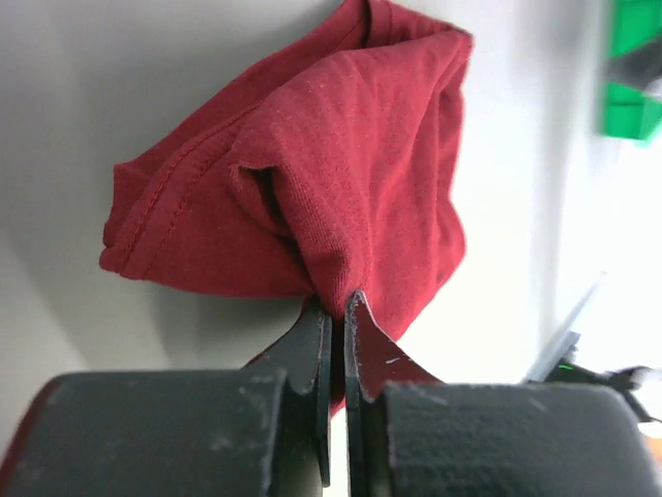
Is point (507, 46) set back farther from the camera than point (54, 317)?
=> yep
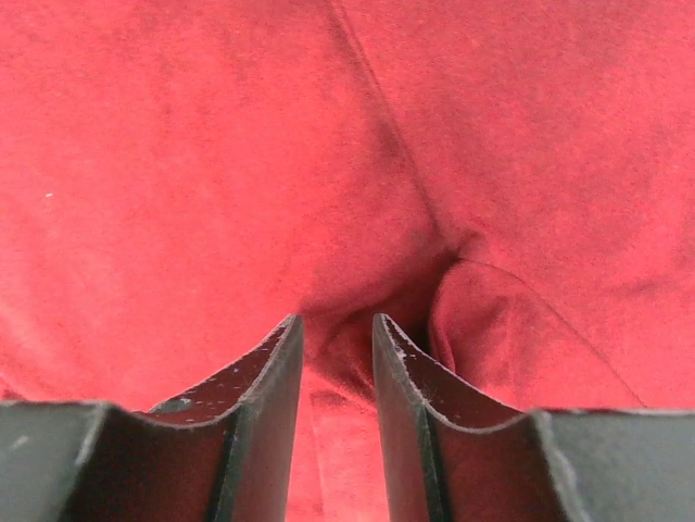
Is point (50, 308) set back farther from the camera than point (531, 40)?
=> yep
